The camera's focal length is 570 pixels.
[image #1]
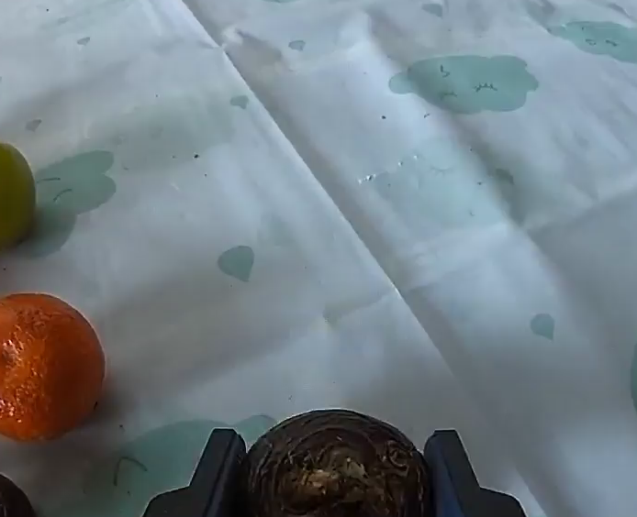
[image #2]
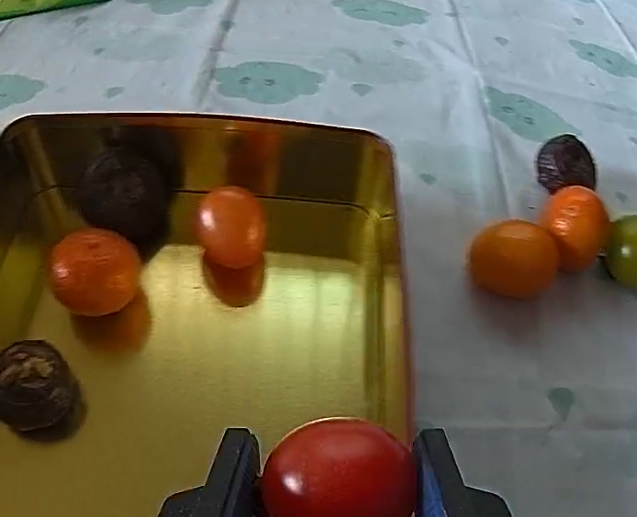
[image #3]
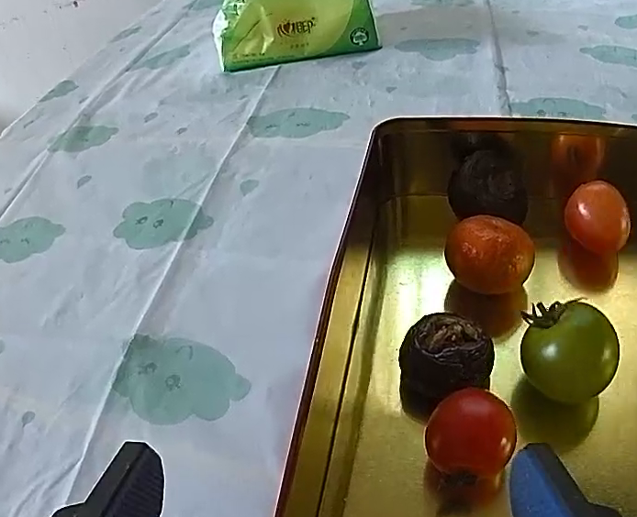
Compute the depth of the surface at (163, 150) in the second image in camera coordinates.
Approx. 24.3 cm.
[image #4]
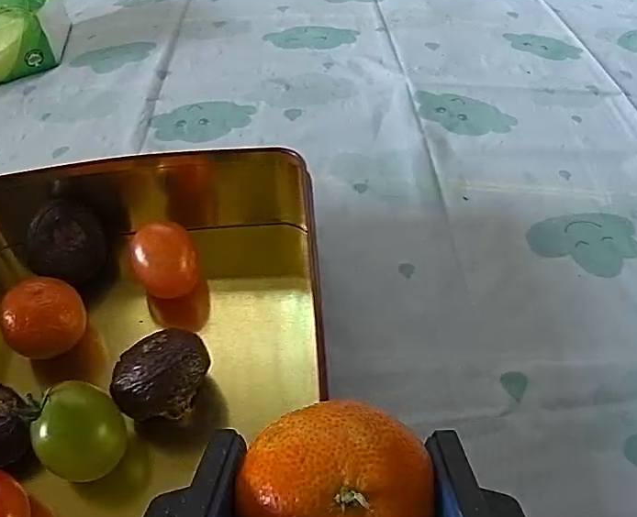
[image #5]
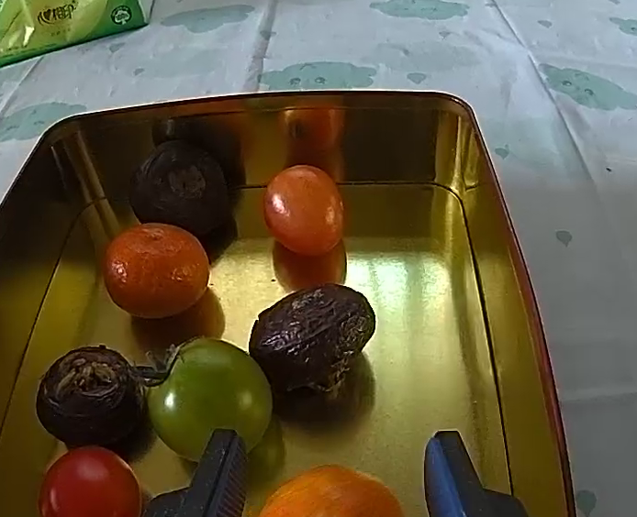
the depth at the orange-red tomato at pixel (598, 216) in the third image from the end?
Approx. 23.3 cm.
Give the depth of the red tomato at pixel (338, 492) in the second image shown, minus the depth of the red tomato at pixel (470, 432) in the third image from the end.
-7.3 cm.
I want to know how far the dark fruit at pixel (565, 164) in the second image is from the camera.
Approx. 27.0 cm.
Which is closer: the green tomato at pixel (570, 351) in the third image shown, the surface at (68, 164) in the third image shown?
The green tomato at pixel (570, 351) in the third image shown.
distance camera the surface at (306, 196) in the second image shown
Approx. 26.2 cm.
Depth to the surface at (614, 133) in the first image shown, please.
Approx. 21.4 cm.
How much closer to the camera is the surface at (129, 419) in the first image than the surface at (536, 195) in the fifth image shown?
10.2 cm.
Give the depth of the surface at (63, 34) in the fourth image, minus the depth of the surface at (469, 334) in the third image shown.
22.8 cm.
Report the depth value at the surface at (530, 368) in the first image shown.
Approx. 14.8 cm.
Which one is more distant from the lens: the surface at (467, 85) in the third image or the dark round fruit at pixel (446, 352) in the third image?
The surface at (467, 85) in the third image.
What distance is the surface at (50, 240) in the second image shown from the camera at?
Approx. 24.6 cm.
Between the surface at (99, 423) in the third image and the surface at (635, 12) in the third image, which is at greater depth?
The surface at (635, 12) in the third image.
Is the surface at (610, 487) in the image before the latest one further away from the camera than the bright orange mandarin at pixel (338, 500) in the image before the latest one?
Yep.
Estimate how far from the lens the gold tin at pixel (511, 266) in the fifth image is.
Approx. 16.0 cm.
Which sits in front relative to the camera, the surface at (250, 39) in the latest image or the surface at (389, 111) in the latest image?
The surface at (389, 111) in the latest image.
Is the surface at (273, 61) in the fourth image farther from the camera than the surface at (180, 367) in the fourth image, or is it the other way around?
The surface at (273, 61) in the fourth image.
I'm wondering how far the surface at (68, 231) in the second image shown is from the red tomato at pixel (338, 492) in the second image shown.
Approx. 20.5 cm.
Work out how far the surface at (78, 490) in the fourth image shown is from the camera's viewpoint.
Approx. 18.9 cm.
